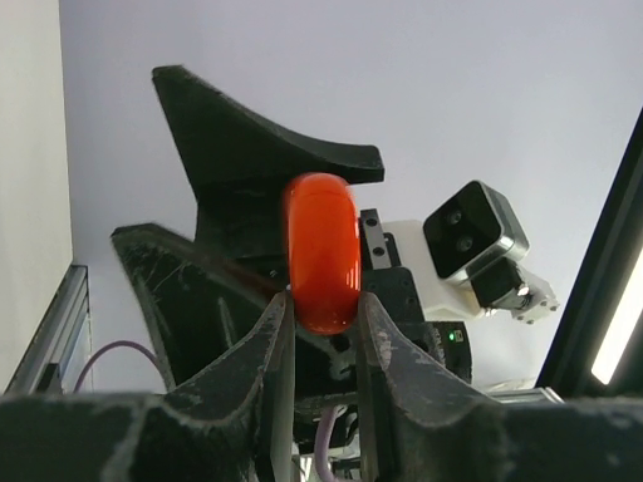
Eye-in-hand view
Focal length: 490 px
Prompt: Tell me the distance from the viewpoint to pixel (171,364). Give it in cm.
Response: approximately 17.2 centimetres

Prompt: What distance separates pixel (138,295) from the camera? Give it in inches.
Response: approximately 6.1 inches

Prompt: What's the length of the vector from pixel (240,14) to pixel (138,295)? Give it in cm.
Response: approximately 58.1 centimetres

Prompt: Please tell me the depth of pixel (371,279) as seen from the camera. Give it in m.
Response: approximately 0.223 metres

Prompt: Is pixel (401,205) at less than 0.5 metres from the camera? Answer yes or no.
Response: no

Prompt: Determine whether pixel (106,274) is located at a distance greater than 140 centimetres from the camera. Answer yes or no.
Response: no

